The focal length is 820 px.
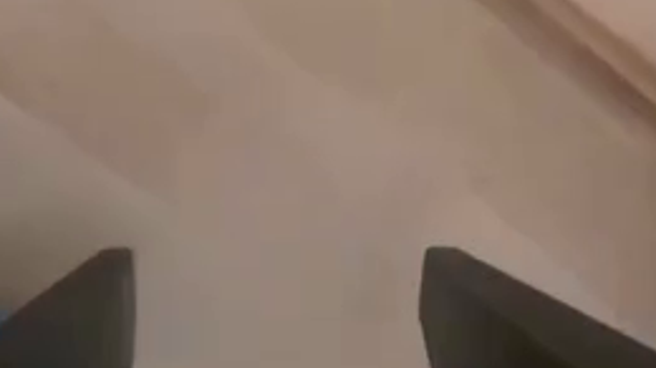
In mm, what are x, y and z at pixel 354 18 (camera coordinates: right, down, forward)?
(6, -39, 194)

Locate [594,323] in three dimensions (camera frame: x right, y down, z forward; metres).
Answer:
(0.026, 0.014, 0.088)

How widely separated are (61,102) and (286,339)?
0.082 meters

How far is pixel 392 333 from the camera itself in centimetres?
21.9

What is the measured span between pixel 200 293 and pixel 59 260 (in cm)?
3.6

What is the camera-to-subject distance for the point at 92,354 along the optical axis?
0.251ft

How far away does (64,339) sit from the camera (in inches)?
2.93

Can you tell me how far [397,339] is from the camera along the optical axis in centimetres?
21.9

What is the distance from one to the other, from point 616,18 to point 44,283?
0.155 meters

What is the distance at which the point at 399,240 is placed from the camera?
21.2 cm

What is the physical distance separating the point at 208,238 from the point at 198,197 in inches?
0.42

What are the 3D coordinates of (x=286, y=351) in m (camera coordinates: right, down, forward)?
(-0.012, 0.043, 0.213)

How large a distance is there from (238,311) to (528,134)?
0.279ft

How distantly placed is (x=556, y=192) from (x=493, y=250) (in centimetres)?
2.2

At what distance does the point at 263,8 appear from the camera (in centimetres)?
18.8

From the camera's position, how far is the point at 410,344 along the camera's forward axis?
0.221m

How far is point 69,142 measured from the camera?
18.5 cm

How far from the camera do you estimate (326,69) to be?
0.643 feet
